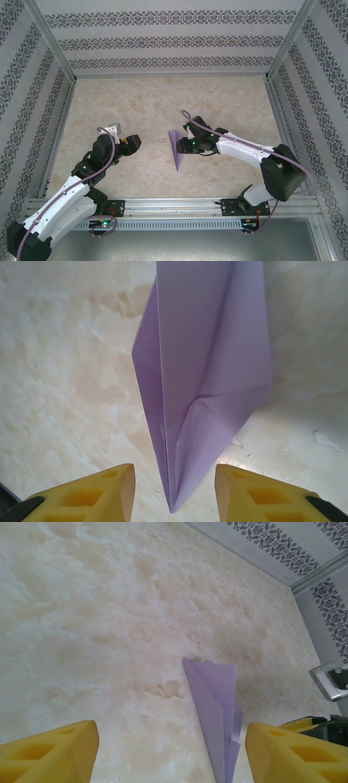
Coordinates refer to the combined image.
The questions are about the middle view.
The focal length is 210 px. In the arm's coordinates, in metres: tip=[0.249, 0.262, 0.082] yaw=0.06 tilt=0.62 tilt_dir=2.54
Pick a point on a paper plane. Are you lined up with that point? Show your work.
Paper plane: pixel (204, 359)
Where the gripper would land if lowered vertically: (219, 437)
Offset right in the image ≈ -0.009 m
Offset up in the image ≈ 0.054 m
Image right, in the arm's axes = (cos(yaw), sin(yaw)) = (cos(0.06), sin(0.06)) = (0.998, 0.060)
Image up, in the arm's axes = (-sin(yaw), cos(yaw)) = (-0.060, 0.998)
Move = offset right × image right + offset up × image up = -0.009 × (0.998, 0.060) + 0.054 × (-0.060, 0.998) = (-0.012, 0.053) m
New position = tip + move = (0.249, 0.262) + (-0.012, 0.053) = (0.237, 0.315) m
Length of the move = √((-0.012)² + 0.053²) = 0.054 m
Lined up (within 0.02 m)? 0.054 ≥ 0.02, so no
